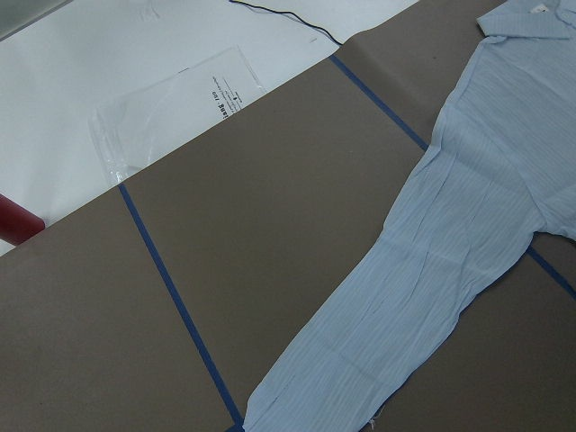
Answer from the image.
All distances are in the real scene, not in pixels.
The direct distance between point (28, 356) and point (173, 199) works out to 0.282 m.
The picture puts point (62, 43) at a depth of 0.988 m.
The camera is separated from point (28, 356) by 0.552 m.
